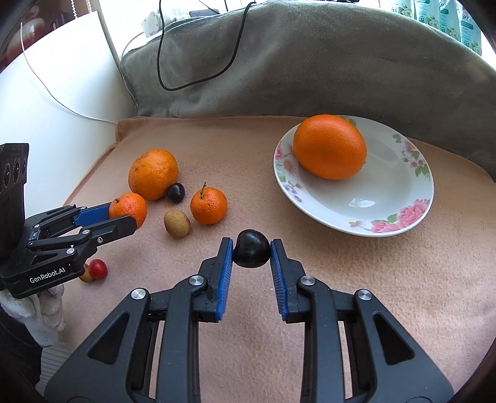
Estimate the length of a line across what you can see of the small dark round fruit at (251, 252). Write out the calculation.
Actual span ≈ 2.5 cm
Edge pixels: (247, 268), (258, 231)
Apparent span = √((258 - 247)² + (268 - 231)²) = 39 px
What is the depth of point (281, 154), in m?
0.196
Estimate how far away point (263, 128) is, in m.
0.272
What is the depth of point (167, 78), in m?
0.285
